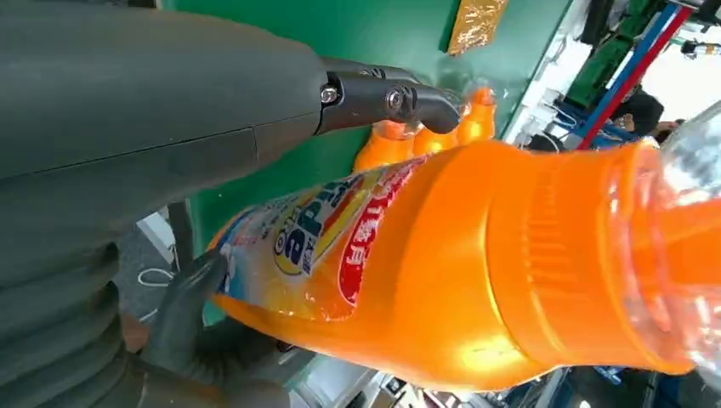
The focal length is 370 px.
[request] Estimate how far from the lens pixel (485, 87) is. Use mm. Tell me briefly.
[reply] It's 548 mm away.
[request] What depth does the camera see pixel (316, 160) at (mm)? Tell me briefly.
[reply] I'd say 368 mm.
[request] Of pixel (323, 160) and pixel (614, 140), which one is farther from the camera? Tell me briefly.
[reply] Looks like pixel (614, 140).
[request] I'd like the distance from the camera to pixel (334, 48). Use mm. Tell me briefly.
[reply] It's roughly 301 mm from the lens.
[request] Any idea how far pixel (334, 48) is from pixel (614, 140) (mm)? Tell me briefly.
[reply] Somewhere around 2596 mm.
